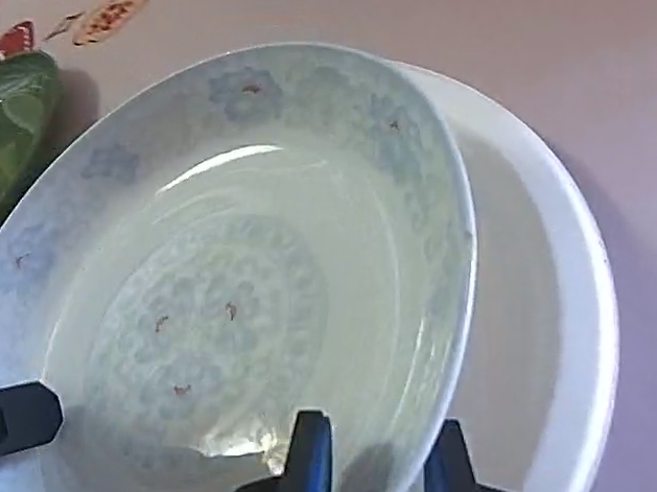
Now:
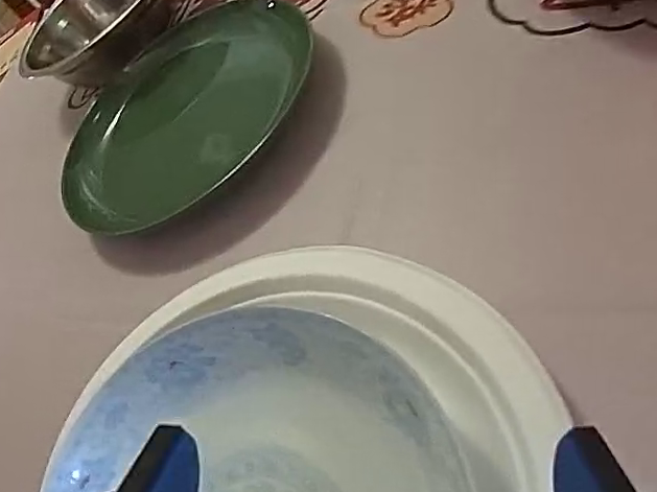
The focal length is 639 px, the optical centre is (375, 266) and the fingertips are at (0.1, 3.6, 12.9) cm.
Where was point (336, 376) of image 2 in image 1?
[176, 145]
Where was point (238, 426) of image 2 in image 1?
[111, 267]
